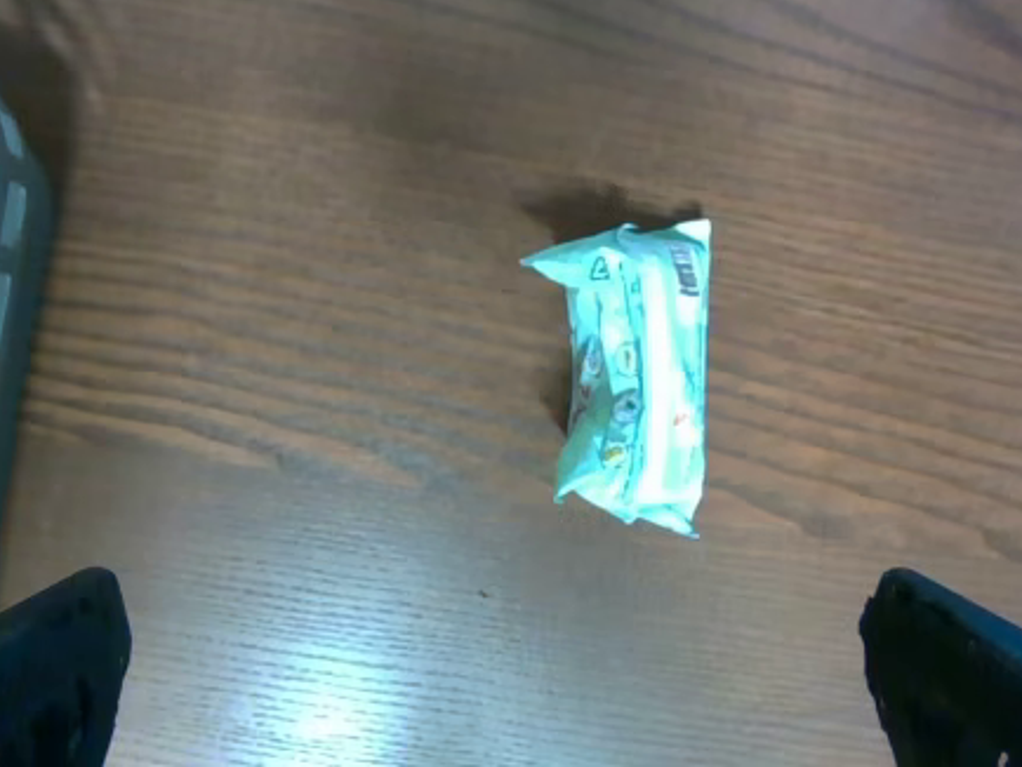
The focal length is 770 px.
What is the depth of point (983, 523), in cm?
32.7
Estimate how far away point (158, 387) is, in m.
0.312
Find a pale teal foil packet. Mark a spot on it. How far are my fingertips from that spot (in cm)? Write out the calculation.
Where the fingertips would meet: pixel (480, 616), depth ≈ 9.5 cm
Pale teal foil packet: pixel (632, 274), depth ≈ 28.3 cm
Ahead = object depth − fingertip depth = 28.3 − 9.5 = 18.8 cm
Right of the fingertips ≈ 5.4 cm
Down from the fingertips ≈ -6.0 cm
Distance = √(ahead² + right² + down²) = √(18.8² + 5.4² + (-6.0)²) = 20.5 cm
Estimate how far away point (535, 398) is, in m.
0.320
